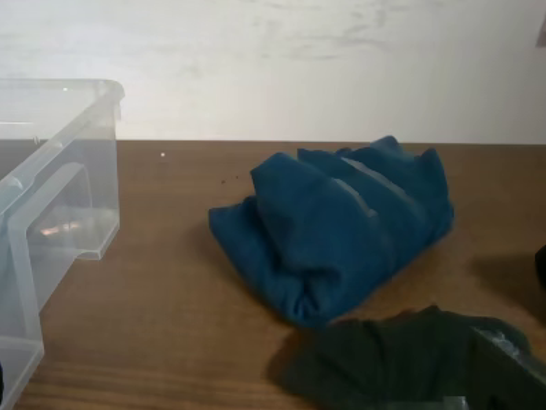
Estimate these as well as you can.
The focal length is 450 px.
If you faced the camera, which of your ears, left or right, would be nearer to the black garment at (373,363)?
left
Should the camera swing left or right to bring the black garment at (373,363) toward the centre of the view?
right
